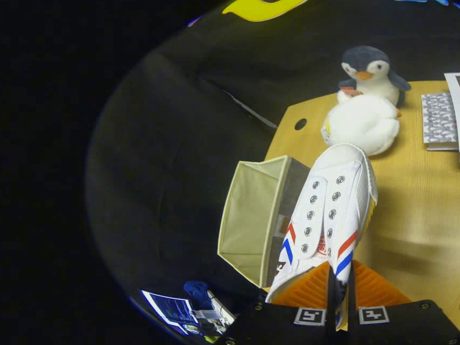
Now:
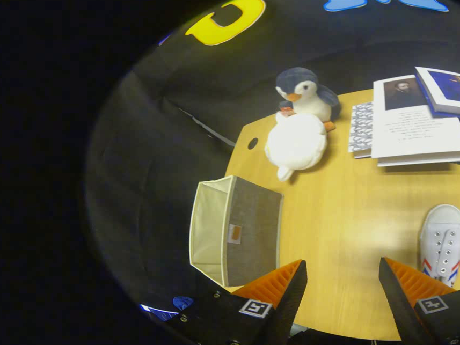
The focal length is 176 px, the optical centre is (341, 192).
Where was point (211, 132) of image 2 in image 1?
[249, 111]
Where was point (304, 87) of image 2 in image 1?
[378, 66]
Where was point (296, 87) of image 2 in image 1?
[369, 65]
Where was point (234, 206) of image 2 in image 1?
[286, 191]
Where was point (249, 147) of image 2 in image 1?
[296, 128]
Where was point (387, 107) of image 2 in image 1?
out of view
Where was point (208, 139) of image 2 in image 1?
[247, 118]
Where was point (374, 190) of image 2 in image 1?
[448, 187]
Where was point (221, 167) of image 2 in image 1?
[262, 148]
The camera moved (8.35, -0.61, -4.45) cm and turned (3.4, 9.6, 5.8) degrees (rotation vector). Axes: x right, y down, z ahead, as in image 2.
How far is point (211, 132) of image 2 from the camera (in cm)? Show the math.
In image 1: (249, 111)
Lens distortion: too large to triangulate
Depth by eye ≈ 81.7 cm
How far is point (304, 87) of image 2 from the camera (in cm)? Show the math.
In image 1: (378, 66)
Lens distortion: too large to triangulate
Depth by eye ≈ 32.4 cm
